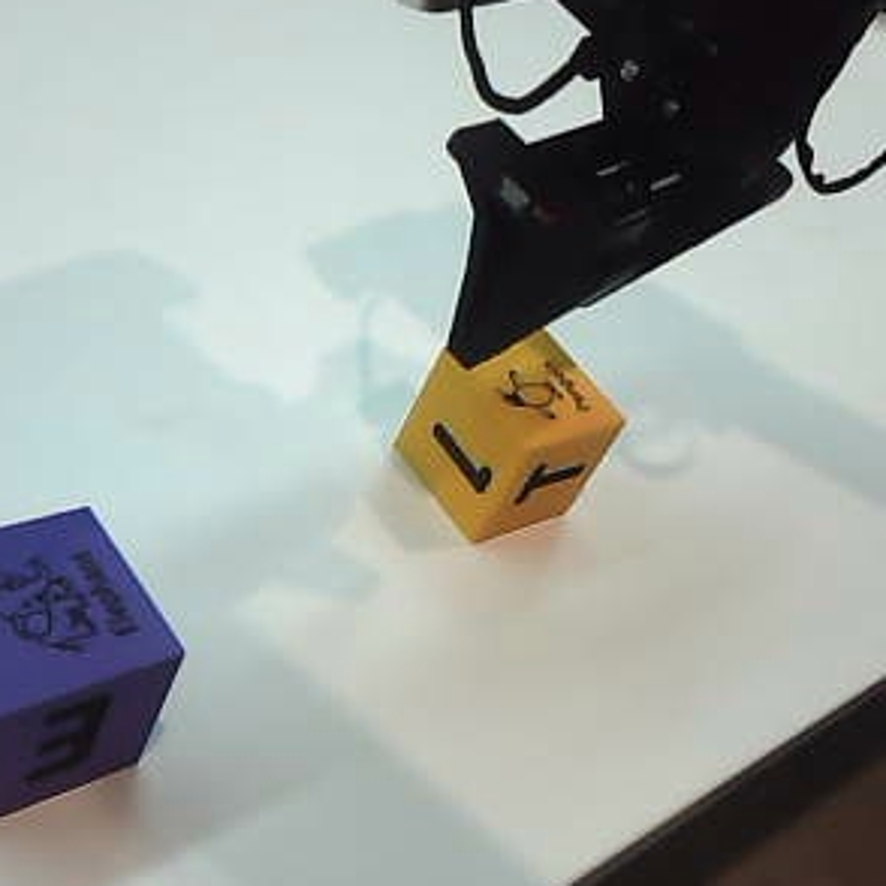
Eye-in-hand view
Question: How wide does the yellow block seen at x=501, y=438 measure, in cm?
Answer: around 6.7 centimetres

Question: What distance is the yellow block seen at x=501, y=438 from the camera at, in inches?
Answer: around 18.0 inches

